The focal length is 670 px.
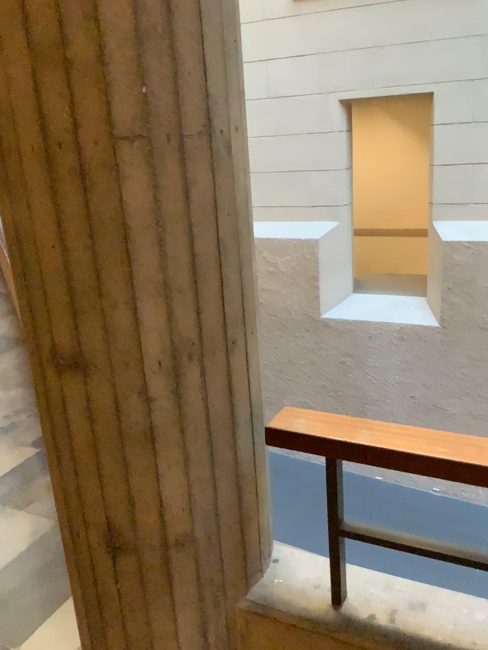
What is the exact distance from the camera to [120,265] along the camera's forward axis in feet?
4.13

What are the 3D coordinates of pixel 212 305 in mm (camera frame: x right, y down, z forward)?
(-65, -39, 1356)

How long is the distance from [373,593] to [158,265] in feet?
3.02

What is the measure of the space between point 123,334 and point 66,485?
16.5 inches

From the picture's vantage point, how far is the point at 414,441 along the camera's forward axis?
1.34 metres

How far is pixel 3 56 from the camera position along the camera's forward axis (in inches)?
46.9

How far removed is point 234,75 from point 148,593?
1122 mm

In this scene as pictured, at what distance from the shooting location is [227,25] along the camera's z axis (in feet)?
4.17

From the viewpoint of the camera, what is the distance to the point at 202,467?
56.5 inches

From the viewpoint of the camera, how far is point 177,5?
1.17 m

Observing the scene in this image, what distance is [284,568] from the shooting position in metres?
1.67

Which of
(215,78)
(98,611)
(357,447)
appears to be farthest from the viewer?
(98,611)

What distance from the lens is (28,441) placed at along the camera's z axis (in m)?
3.45

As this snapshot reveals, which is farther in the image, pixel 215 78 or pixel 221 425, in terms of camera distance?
pixel 221 425

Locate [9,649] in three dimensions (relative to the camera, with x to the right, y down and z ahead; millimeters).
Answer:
(-735, 1021, 2079)

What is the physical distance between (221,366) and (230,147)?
1.45 ft

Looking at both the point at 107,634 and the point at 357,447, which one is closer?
the point at 357,447

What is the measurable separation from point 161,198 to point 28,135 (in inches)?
10.4

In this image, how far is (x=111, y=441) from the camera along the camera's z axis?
1386 millimetres

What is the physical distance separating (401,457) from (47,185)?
0.85m

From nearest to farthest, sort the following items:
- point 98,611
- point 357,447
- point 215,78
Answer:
1. point 215,78
2. point 357,447
3. point 98,611

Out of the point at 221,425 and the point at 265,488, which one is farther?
the point at 265,488

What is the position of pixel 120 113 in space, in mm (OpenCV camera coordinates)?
(-218, -373, 1177)
